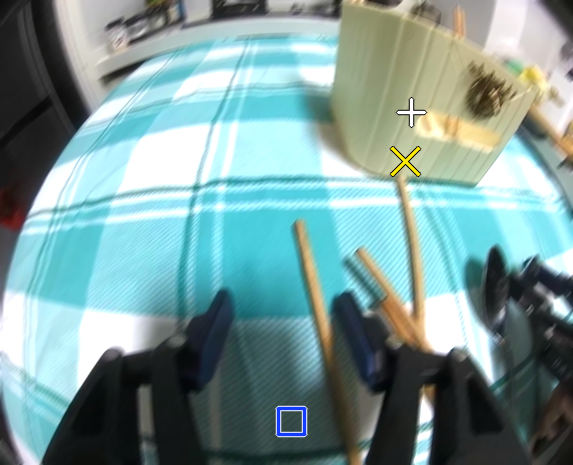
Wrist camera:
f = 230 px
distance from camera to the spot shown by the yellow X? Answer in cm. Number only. 15.3
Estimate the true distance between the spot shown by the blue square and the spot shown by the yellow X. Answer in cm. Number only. 18.3
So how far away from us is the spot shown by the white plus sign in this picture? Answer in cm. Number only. 11.7
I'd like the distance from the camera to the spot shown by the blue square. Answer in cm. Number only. 8.7
